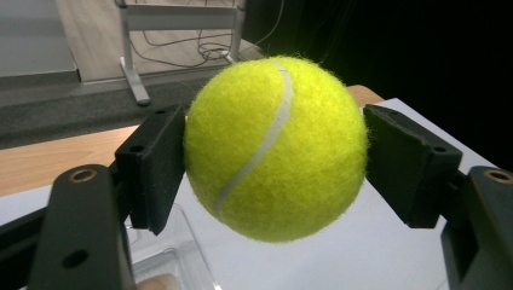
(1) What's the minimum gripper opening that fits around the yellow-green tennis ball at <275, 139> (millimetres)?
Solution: 59 millimetres, roughly.
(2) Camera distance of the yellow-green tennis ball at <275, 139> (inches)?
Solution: Roughly 2.7 inches from the viewpoint.
